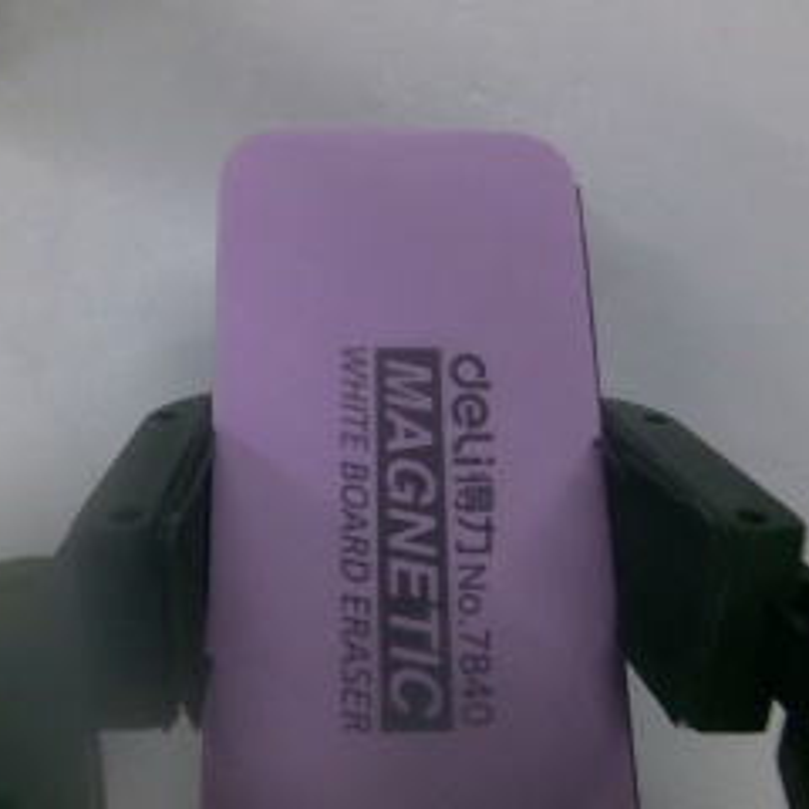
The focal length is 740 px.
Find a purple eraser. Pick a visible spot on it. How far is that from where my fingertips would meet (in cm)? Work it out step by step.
Where the fingertips would meet: pixel (393, 446), depth ≈ 11.2 cm
Purple eraser: pixel (419, 682), depth ≈ 7.9 cm
Ahead = object depth − fingertip depth = 7.9 − 11.2 = -3.3 cm
Right of the fingertips ≈ 0.0 cm
Down from the fingertips ≈ 2.4 cm
Distance = √(ahead² + right² + down²) = √((-3.3)² + 0.0² + 2.4²) = 4.1 cm
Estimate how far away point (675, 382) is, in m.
0.140
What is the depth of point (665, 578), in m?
0.074
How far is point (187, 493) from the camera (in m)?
0.076
